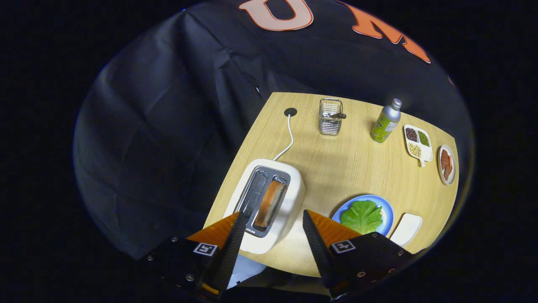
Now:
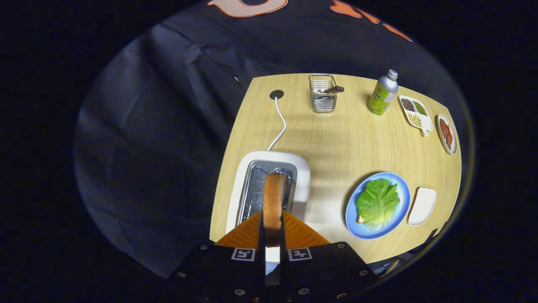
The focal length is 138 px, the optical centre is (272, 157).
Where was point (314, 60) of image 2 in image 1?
[332, 83]
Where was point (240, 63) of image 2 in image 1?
[263, 75]
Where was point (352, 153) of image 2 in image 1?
[346, 174]
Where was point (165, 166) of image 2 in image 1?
[177, 158]
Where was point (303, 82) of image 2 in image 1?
[316, 103]
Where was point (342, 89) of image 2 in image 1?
[344, 116]
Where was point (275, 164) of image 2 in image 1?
[277, 172]
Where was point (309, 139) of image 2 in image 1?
[310, 156]
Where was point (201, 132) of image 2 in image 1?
[216, 133]
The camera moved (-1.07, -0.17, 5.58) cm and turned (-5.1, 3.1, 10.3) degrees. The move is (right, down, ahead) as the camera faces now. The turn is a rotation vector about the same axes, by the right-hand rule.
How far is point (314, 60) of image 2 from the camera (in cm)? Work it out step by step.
Match in image 1: (332, 83)
Lens distortion: too large to triangulate
Depth by eye ≈ 49.4 cm
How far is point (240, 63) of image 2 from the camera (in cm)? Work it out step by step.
Match in image 1: (263, 75)
Lens distortion: too large to triangulate
Depth by eye ≈ 62.0 cm
